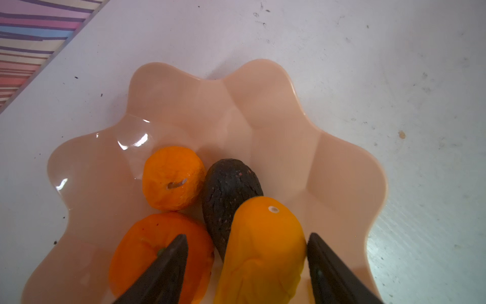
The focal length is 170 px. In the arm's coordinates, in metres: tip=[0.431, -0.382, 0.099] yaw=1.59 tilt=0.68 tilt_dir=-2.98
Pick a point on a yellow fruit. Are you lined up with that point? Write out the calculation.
Yellow fruit: pixel (262, 262)
Going straight down, the gripper lands at: (242, 247)
Error right in the picture ≈ 0.011 m
Error up in the picture ≈ -0.003 m
Picture right, in the arm's axes = (cos(yaw), sin(yaw)) = (cos(1.59), sin(1.59)) = (-0.019, 1.000)
Picture up, in the arm's axes = (-sin(yaw), cos(yaw)) = (-1.000, -0.019)
Move = error right * picture right + error up * picture up = 0.011 * (-0.019, 1.000) + (-0.003) * (-1.000, -0.019) = (0.003, 0.011) m
Goal = tip + move = (0.431, -0.382) + (0.003, 0.011) = (0.434, -0.371) m
Length of the move = sqrt(0.003^2 + 0.011^2) = 0.011 m
Lined up (within 0.02 m)? 0.011 < 0.02, so yes
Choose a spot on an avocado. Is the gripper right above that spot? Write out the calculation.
Avocado: pixel (228, 189)
Going straight down, the gripper lands at: (242, 247)
Error right in the picture ≈ -0.012 m
Error up in the picture ≈ 0.030 m
Picture right, in the arm's axes = (cos(yaw), sin(yaw)) = (cos(1.59), sin(1.59)) = (-0.019, 1.000)
Picture up, in the arm's axes = (-sin(yaw), cos(yaw)) = (-1.000, -0.019)
Move = error right * picture right + error up * picture up = -0.012 * (-0.019, 1.000) + 0.030 * (-1.000, -0.019) = (-0.030, -0.013) m
Goal = tip + move = (0.431, -0.382) + (-0.030, -0.013) = (0.401, -0.395) m
Length of the move = sqrt((-0.030)^2 + (-0.013)^2) = 0.033 m
Lined up (within 0.02 m)? 0.033 >= 0.02, so no
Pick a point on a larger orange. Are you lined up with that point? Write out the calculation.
Larger orange: pixel (142, 250)
Going straight down, the gripper lands at: (242, 247)
Error right in the picture ≈ -0.067 m
Error up in the picture ≈ -0.006 m
Picture right, in the arm's axes = (cos(yaw), sin(yaw)) = (cos(1.59), sin(1.59)) = (-0.019, 1.000)
Picture up, in the arm's axes = (-sin(yaw), cos(yaw)) = (-1.000, -0.019)
Move = error right * picture right + error up * picture up = -0.067 * (-0.019, 1.000) + (-0.006) * (-1.000, -0.019) = (0.007, -0.067) m
Goal = tip + move = (0.431, -0.382) + (0.007, -0.067) = (0.438, -0.449) m
Length of the move = sqrt(0.007^2 + (-0.067)^2) = 0.067 m
Lined up (within 0.02 m)? 0.067 >= 0.02, so no
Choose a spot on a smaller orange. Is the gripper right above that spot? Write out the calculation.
Smaller orange: pixel (172, 179)
Going straight down, the gripper lands at: (242, 247)
Error right in the picture ≈ -0.060 m
Error up in the picture ≈ 0.037 m
Picture right, in the arm's axes = (cos(yaw), sin(yaw)) = (cos(1.59), sin(1.59)) = (-0.019, 1.000)
Picture up, in the arm's axes = (-sin(yaw), cos(yaw)) = (-1.000, -0.019)
Move = error right * picture right + error up * picture up = -0.060 * (-0.019, 1.000) + 0.037 * (-1.000, -0.019) = (-0.036, -0.061) m
Goal = tip + move = (0.431, -0.382) + (-0.036, -0.061) = (0.395, -0.443) m
Length of the move = sqrt((-0.036)^2 + (-0.061)^2) = 0.071 m
Lined up (within 0.02 m)? 0.071 >= 0.02, so no
